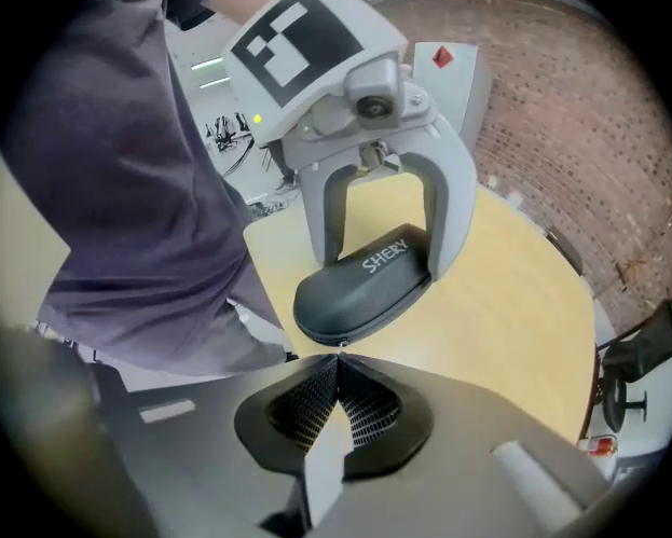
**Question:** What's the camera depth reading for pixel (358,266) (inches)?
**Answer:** around 4.7 inches

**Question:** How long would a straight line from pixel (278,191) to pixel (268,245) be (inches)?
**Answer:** around 79.9 inches

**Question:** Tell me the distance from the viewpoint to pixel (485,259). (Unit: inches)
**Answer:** around 7.7 inches

